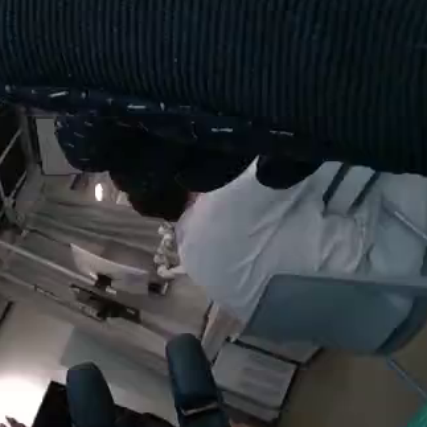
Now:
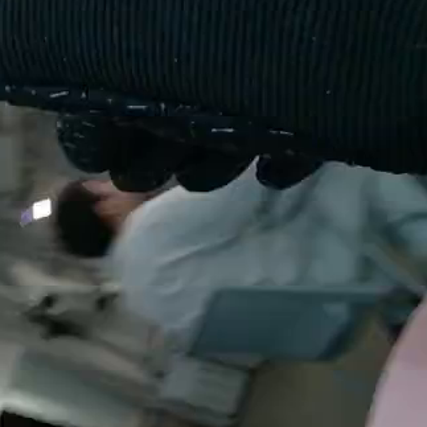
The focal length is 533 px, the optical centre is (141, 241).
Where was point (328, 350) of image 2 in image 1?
[385, 343]
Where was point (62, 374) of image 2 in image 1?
[112, 354]
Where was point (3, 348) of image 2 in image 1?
[56, 325]
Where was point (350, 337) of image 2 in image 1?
[410, 331]
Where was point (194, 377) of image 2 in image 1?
[242, 367]
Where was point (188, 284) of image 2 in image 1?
[248, 268]
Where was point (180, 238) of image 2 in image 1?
[242, 222]
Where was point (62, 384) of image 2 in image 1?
[111, 363]
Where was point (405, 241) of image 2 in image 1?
out of view
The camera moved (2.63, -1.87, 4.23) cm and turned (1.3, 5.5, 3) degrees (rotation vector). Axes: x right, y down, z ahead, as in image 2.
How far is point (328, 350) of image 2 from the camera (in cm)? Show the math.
In image 1: (385, 343)
Lens distortion: small
With the camera's turn undone = (385, 343) rotated by (-1.3, -5.5, -3) degrees = (331, 340)
Disparity in y = 340 - 350 = -10 px
Pixels from centre = 340 - 241 = 99 px
Depth = (focal length × move down - pixels from centre × move ahead) / disparity = (533 × (-1.87) - 99 × 4.23) / (-10) = (-996.71 - 418.77) / (-10) = -1415.48 / (-10) = 141.5 cm
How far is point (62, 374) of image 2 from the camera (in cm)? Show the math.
In image 1: (112, 354)
Lens distortion: small
With the camera's turn undone = (112, 354) rotated by (-1.3, -5.5, -3) degrees = (66, 371)
Disparity in x = 66 - 62 = 4 px, too small to triangulate
Depth by eye ≈ 448.6 cm
